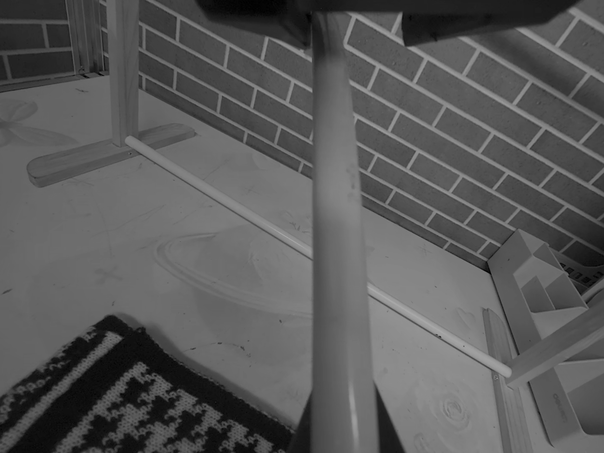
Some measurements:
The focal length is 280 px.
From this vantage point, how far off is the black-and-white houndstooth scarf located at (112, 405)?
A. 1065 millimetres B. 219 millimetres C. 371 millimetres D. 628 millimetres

B.

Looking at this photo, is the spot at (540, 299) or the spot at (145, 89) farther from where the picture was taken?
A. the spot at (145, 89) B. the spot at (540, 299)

A.

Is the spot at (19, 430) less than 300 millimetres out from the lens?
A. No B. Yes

B.

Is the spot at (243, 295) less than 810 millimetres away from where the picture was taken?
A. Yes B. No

A.

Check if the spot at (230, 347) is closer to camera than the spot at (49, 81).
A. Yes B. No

A.

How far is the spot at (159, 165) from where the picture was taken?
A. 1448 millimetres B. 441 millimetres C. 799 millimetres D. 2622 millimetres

B.

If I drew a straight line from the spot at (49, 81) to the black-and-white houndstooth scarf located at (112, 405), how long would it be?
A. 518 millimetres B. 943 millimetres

A.

